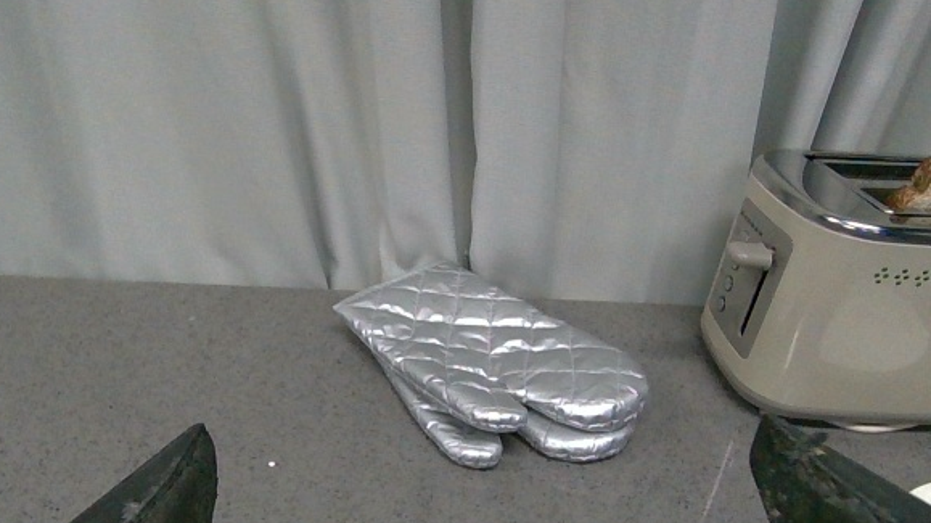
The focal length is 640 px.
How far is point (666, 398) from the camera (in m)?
0.57
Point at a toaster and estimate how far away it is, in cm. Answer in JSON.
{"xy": [833, 304], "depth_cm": 47.3}
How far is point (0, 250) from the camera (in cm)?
70.8
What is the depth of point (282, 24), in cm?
57.1
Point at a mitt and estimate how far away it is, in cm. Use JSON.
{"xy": [488, 361], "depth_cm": 55.8}
